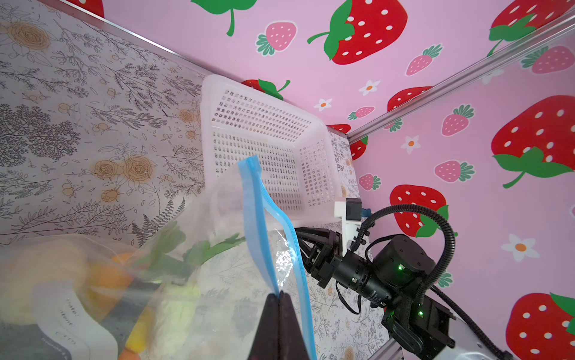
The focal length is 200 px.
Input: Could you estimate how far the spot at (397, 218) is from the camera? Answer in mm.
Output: Close to 753 millimetres.
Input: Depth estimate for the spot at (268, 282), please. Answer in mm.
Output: It's roughly 96 millimetres from the lens.
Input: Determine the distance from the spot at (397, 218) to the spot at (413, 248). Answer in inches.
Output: I'd say 20.0 inches.
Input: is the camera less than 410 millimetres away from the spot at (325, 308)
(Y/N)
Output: N
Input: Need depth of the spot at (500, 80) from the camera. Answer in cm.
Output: About 57.5 centimetres.
